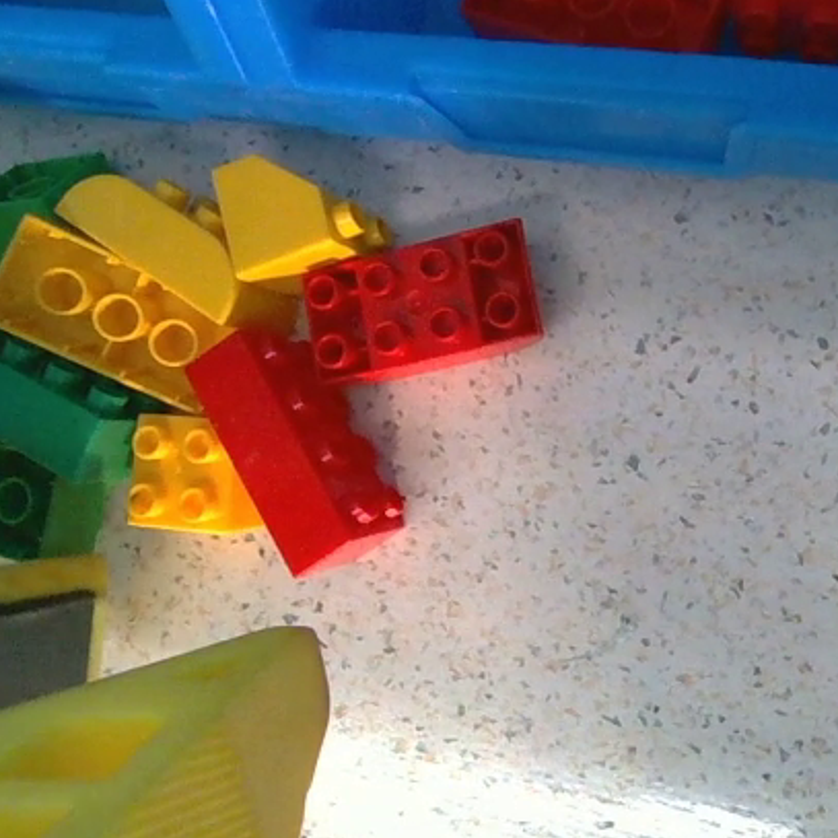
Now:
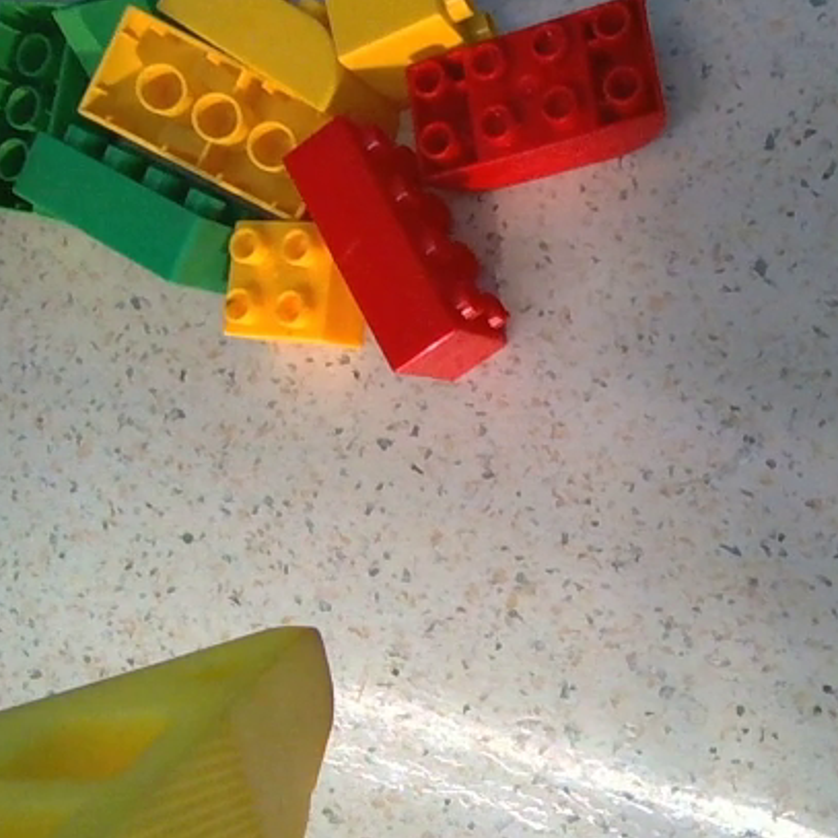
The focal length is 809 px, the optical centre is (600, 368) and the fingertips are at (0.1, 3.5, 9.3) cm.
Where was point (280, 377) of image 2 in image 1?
[186, 552]
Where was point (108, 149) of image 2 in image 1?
[6, 345]
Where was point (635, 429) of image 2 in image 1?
[524, 608]
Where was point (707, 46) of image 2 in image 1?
[582, 254]
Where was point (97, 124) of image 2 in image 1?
out of view
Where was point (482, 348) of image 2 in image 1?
[380, 535]
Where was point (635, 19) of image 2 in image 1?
[513, 247]
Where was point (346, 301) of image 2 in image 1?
[248, 503]
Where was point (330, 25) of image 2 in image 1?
[227, 240]
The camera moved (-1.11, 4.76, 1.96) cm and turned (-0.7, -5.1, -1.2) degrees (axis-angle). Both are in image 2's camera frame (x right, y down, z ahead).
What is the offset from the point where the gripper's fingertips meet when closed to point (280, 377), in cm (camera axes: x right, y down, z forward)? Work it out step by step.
In image 1: (186, 552)
Lens distortion: small
With the camera's turn undone = (186, 552) rotated by (0.7, 5.1, 1.2) degrees = (271, 527)
Disparity in y = 527 − 377 = 150 px
Pixels from centre = 527 − 368 = 159 px
Depth = (focal length × move down − pixels from centre × move ahead) ÷ disparity = (809 × 4.76 − 159 × 1.96) ÷ 150 = (3850.84 − 311.64) ÷ 150 = 3539.2 ÷ 150 = 23.6 cm
Right of the camera = (x − centre x) × depth ÷ focal length = (280 − 600) × 23.6 ÷ 809 = -9.3 cm
Down from the camera = (y − centre y) × depth ÷ focal length = (377 − 368) × 23.6 ÷ 809 = 0.3 cm
Offset = (right, down, depth) − fingertips = (-9.3, 0.3, 23.6) − (0.1, 3.5, 9.3) = (-9.4, -3.2, 14.3) cm
Between the fingers? no
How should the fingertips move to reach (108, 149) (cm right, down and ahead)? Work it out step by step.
In image 1: (6, 345)
Lens distortion: small
With the camera's turn undone = (6, 345) rotated by (0.7, 5.1, 1.2) degrees = (111, 326)
Disparity in y = 326 − 149 = 177 px
Pixels from centre = 326 − 368 = -42 px
Depth = (focal length × move down − pixels from centre × move ahead) ÷ disparity = (809 × 4.76 − (-42) × 1.96) ÷ 177 = (3850.84 − (-82.32)) ÷ 177 = 3933.16 ÷ 177 = 22.2 cm
Right of the camera ≈ -13.7 cm
Down from the camera ≈ -6.1 cm
Offset = (right, down, depth) − fingertips = (-13.7, -6.1, 22.2) − (0.1, 3.5, 9.3) = (-13.8, -9.6, 12.9) cm
Between the fingers? no
